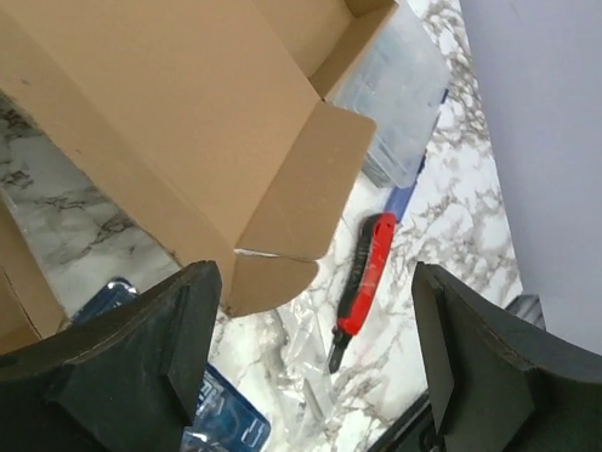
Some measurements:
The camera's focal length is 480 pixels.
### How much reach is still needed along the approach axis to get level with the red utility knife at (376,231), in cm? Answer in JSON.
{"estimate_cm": 24.1}

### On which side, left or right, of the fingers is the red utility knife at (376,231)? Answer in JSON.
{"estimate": "right"}

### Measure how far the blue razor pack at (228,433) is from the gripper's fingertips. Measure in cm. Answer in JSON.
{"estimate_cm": 30.2}

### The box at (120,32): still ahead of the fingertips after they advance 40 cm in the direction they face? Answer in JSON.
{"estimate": false}

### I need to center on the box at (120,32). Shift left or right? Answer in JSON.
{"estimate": "left"}

